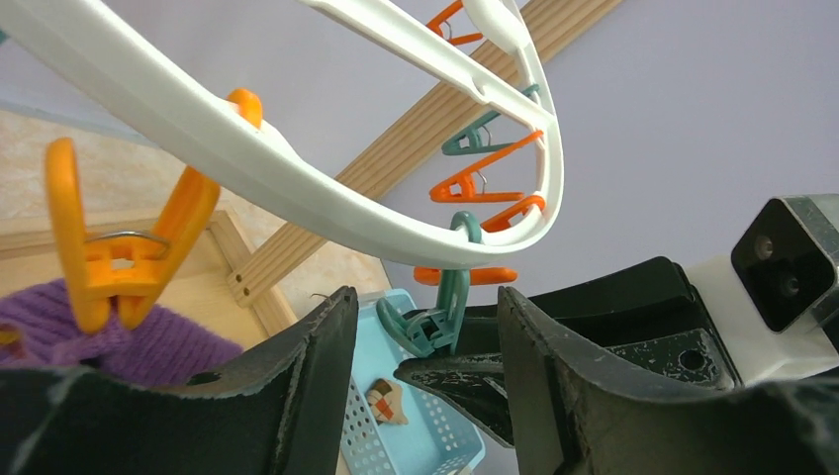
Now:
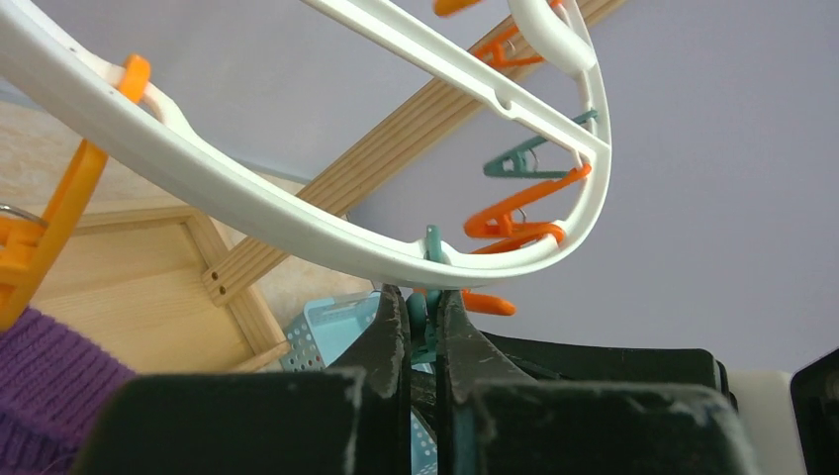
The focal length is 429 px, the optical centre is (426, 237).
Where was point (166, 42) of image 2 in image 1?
[187, 57]
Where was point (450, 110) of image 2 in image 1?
[457, 112]
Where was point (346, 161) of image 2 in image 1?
[360, 164]
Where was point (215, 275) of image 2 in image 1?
[239, 277]
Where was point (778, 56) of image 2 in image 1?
[789, 42]
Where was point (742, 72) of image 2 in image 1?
[753, 60]
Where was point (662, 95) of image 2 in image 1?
[672, 86]
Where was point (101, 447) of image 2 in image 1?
on the gripper
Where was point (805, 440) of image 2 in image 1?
moved
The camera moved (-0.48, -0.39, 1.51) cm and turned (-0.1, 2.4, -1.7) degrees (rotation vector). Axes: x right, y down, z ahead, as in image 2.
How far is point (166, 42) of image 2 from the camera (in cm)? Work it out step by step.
Same point in image 1: (187, 57)
Lens distortion: small
With the camera's turn undone = (187, 57) rotated by (0.1, -2.4, 1.7) degrees = (168, 44)
Shift in x = 168 - 166 = 2 px, too small to triangulate
Depth by eye: about 52.9 cm
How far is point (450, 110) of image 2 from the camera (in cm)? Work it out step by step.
Same point in image 1: (457, 112)
Lens distortion: small
With the camera's turn undone = (457, 112) rotated by (0.1, -2.4, 1.7) degrees = (443, 112)
Shift in x = 443 - 450 = -7 px, too small to triangulate
Depth by eye: about 38.4 cm
